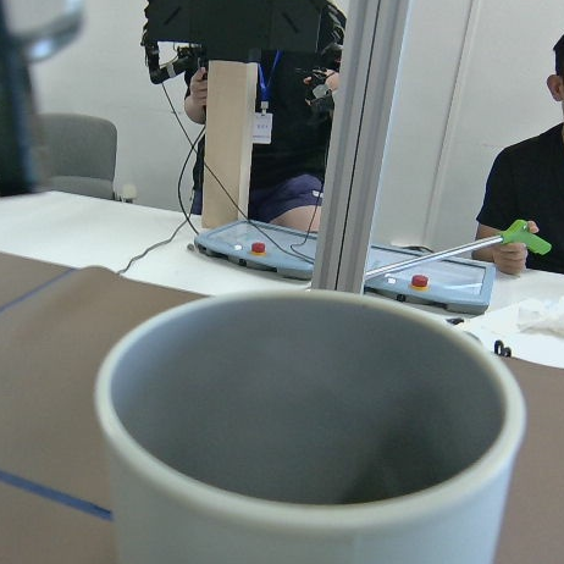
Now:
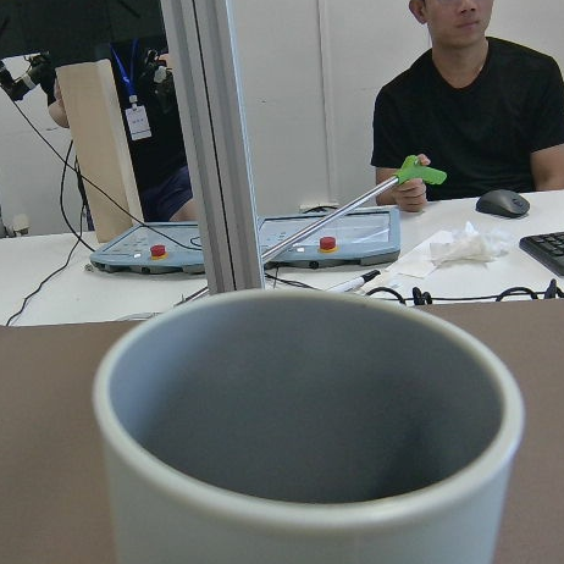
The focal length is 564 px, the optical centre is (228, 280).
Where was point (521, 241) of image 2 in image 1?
out of view
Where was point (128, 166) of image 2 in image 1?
[247, 165]
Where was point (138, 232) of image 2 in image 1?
[241, 227]
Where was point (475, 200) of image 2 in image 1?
out of view
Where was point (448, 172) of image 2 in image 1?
[553, 245]
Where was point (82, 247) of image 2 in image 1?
[188, 227]
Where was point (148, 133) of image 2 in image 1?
[268, 140]
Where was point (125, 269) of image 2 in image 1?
[223, 256]
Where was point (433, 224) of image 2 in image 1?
[527, 290]
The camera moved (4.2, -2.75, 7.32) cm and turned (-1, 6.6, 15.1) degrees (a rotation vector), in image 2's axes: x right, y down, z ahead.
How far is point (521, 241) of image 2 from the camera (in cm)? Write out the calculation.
Same point in image 1: out of view, so can't triangulate
Depth by eye ≈ 97.9 cm
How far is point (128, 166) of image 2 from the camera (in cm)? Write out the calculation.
Same point in image 1: (247, 165)
Lens distortion: small
With the camera's turn undone = (247, 165) rotated by (1, -6.6, -15.1) degrees = (150, 162)
Parallax in x = 150 - 128 = 22 px
Pixels from centre = 150 - 228 = -78 px
Depth = (focal length × move right - pixels from centre × move ahead) / parallax = (564 × 4.2 - (-78) × 7.32) / 22 = (2368.8 - (-570.96)) / 22 = 2939.76 / 22 = 133.6 cm
